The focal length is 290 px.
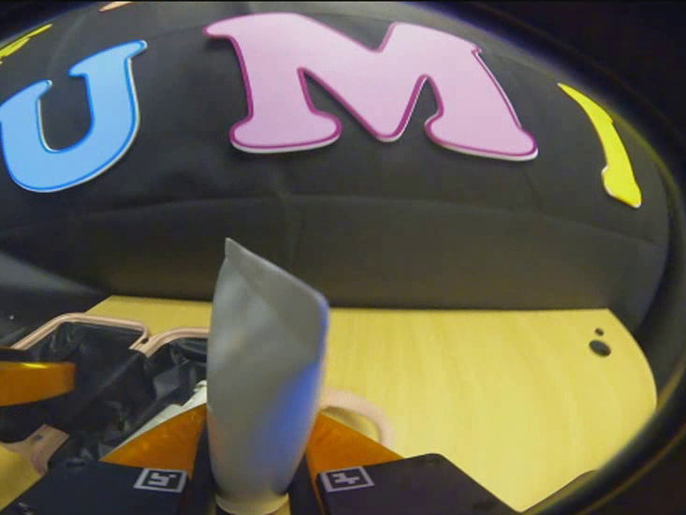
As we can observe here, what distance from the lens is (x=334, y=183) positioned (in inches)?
13.68

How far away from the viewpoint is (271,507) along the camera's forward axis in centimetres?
6.4

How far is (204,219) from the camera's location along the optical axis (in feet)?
1.175

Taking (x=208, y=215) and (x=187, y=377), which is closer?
(x=187, y=377)

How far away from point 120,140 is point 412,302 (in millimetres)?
535

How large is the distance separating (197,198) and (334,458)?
36.7cm

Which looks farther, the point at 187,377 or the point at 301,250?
the point at 301,250

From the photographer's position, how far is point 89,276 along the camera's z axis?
41.8cm

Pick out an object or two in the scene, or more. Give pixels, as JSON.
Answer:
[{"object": "grey tube", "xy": [261, 373]}]

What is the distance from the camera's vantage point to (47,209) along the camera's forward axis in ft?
0.927

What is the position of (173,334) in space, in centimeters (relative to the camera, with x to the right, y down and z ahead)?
(-21.6, 11.0, 30.6)

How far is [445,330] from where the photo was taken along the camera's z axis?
441mm

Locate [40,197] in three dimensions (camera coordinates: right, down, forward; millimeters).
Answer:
(-494, -174, 262)

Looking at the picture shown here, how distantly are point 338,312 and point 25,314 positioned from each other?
752mm

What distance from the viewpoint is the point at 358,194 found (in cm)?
35.9

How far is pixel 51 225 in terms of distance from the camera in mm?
308

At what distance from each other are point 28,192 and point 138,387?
1.515 ft
